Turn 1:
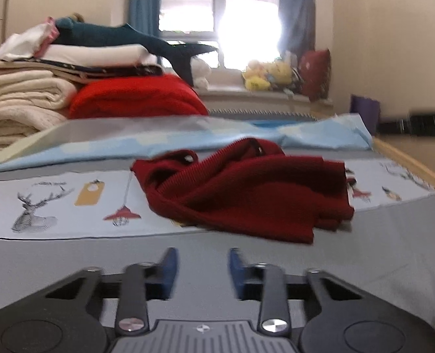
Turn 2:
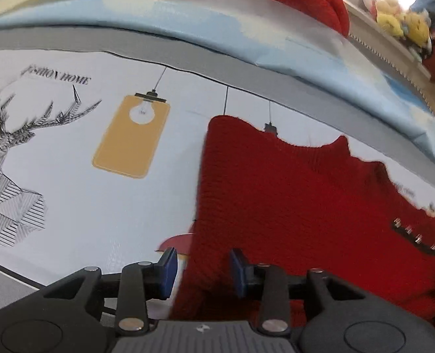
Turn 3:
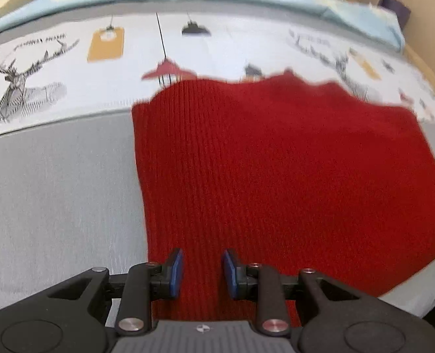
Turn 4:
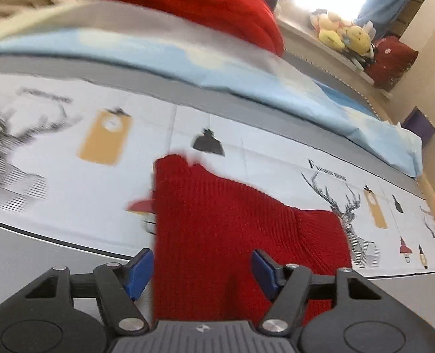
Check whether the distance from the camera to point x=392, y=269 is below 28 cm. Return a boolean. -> false
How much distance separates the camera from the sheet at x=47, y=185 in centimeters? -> approximately 25.8 cm
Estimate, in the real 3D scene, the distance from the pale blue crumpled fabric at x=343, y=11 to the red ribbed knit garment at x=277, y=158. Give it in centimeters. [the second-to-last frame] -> approximately 92.2 cm
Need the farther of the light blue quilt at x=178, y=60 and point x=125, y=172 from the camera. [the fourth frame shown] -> the light blue quilt at x=178, y=60
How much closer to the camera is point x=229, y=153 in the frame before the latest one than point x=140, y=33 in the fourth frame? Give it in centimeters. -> 33.3 cm
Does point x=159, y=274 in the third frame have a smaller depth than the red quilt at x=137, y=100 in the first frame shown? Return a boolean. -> true
